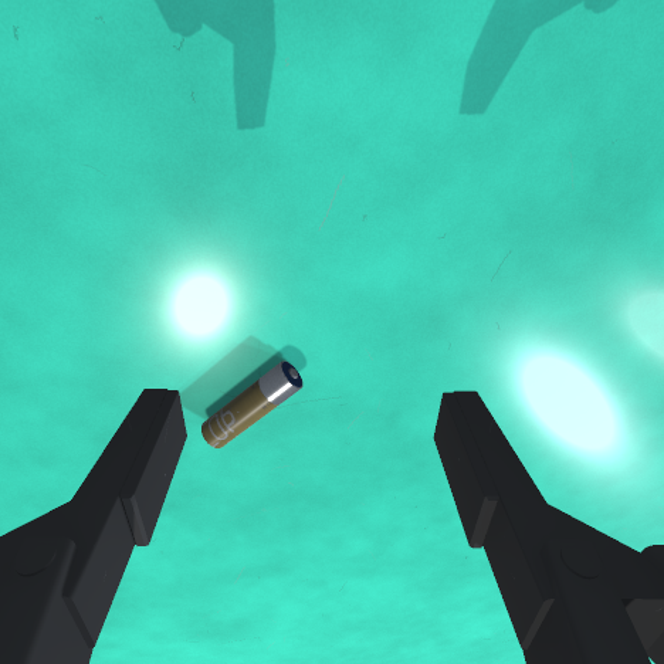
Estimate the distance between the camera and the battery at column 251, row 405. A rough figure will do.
18 cm or so.
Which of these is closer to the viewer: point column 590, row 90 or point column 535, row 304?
Point column 590, row 90, by the look of it.
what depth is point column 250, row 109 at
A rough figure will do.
Around 13 cm.
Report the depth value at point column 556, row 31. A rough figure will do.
Depth: 13 cm.
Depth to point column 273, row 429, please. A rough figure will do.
Around 21 cm.
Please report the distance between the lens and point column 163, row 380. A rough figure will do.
The camera is 18 cm from point column 163, row 380.
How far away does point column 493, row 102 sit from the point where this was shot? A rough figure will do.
Estimated at 14 cm.
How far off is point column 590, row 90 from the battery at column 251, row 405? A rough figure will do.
Looks like 17 cm.
